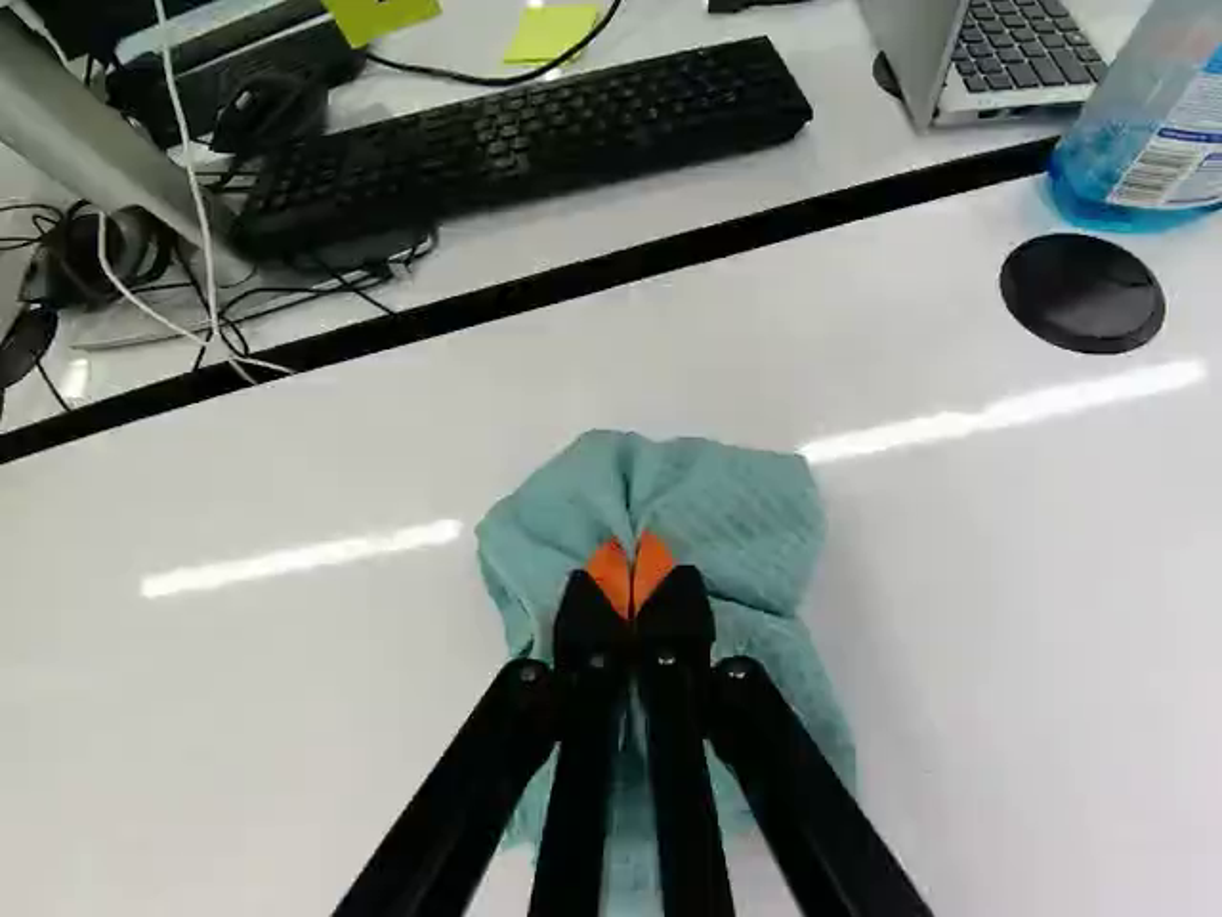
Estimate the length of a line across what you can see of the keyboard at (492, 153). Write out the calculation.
Actual span ≈ 42.9 cm
Opposite edges: (247, 211), (796, 82)
Span in the image = √((796 - 247)² + (211 - 82)²) = 564 px
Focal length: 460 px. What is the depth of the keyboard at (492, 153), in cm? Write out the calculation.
Distance from the camera = focal length · actual span / span in the image = 460 · 42.9 / 564 = 35.0 cm
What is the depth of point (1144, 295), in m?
0.260
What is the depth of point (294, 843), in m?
0.229
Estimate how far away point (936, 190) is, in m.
0.322
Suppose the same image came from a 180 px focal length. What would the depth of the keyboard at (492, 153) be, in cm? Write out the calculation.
Distance from the camera = focal length · actual span / span in the image = 180 · 42.9 / 564 = 13.7 cm
